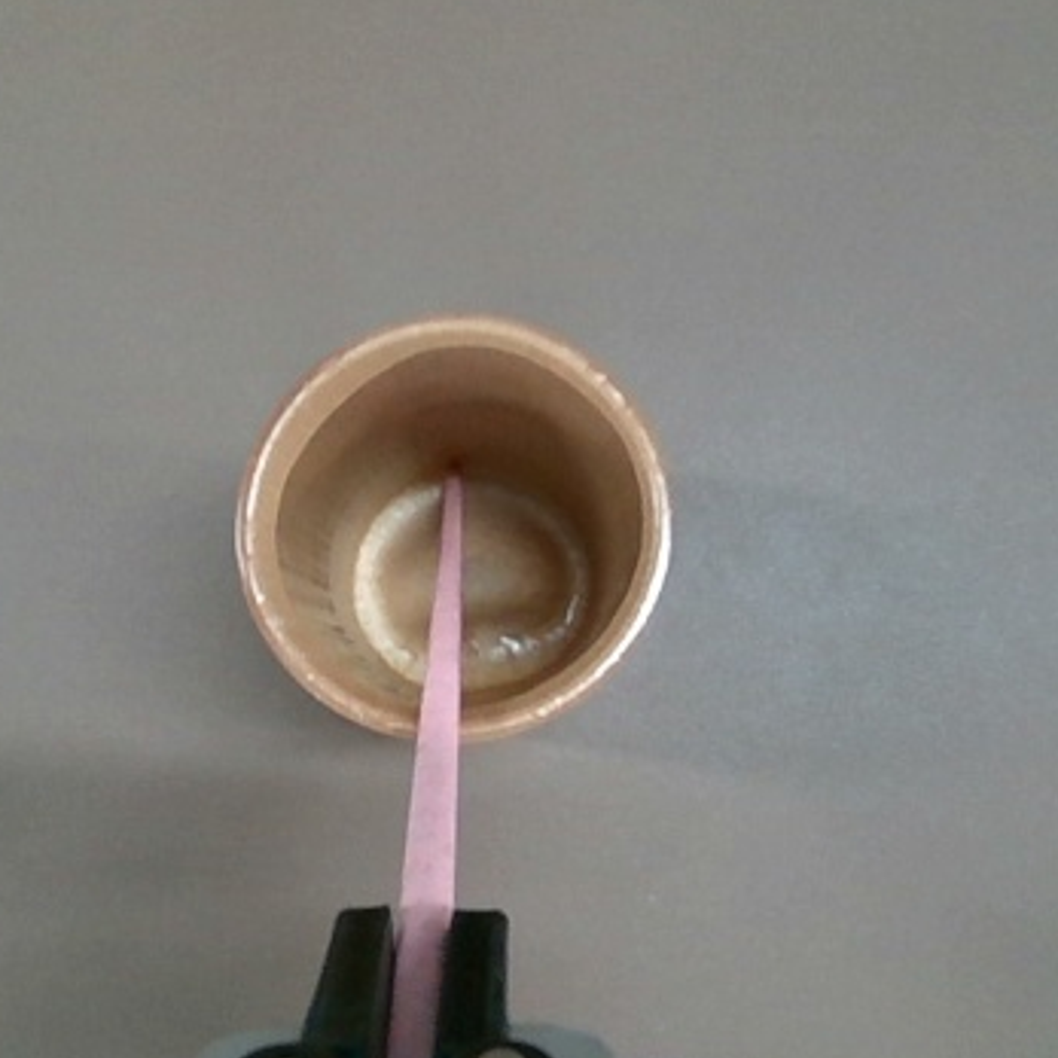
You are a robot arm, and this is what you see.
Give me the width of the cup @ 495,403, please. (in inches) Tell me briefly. roughly 3.1 in
